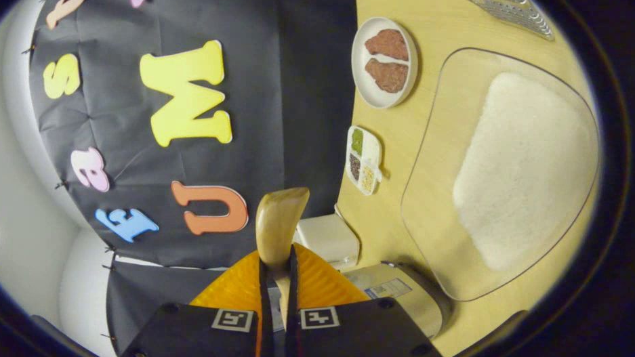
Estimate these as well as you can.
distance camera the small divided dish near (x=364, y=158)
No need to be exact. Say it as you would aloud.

fifty-four centimetres

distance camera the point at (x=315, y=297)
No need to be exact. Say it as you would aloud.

eight centimetres

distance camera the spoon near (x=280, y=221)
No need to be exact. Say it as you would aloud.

eleven centimetres

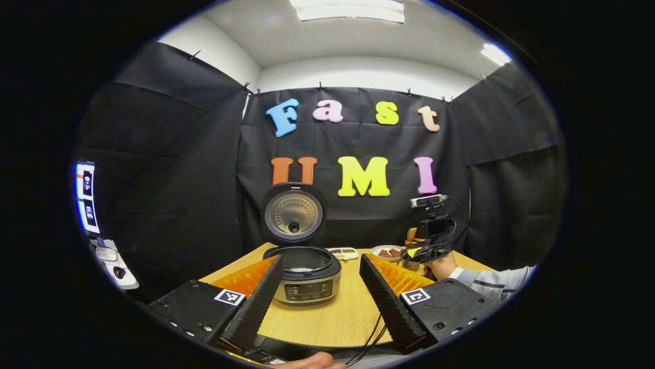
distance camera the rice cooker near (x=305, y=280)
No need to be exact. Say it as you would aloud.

thirty-three centimetres

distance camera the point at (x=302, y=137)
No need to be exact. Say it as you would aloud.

one hundred six centimetres

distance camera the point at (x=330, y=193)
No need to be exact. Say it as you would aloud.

one hundred one centimetres

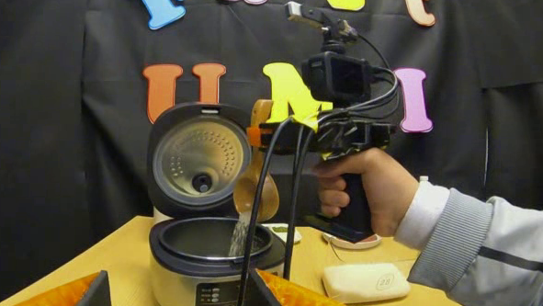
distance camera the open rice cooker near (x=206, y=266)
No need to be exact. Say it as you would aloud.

thirty-eight centimetres

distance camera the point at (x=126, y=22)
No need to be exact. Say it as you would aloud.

ninety-five centimetres

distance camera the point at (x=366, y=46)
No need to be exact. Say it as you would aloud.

one hundred seven centimetres

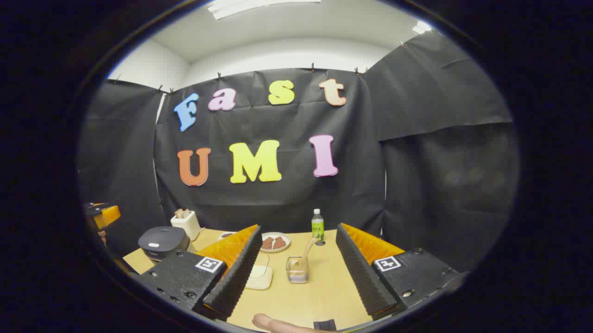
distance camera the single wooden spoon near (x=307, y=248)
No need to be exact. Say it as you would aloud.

forty-nine centimetres

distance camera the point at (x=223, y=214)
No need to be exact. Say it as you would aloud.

ninety-four centimetres

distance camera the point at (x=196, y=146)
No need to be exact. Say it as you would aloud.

ninety-five centimetres

